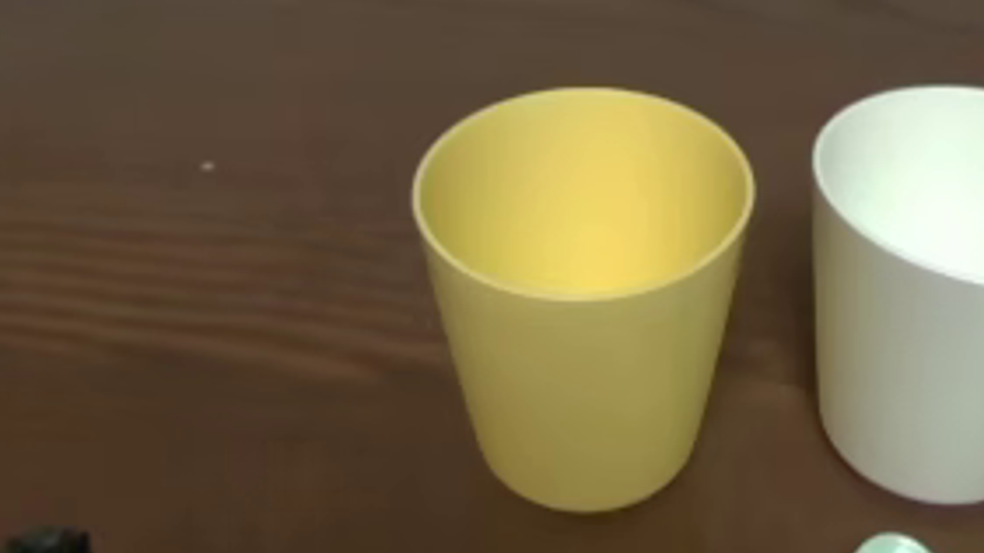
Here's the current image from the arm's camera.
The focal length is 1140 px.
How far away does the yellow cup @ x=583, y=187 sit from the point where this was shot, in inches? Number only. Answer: 11.6
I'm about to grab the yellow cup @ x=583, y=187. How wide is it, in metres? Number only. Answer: 0.066
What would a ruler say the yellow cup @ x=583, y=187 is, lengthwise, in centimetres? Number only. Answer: 10.2
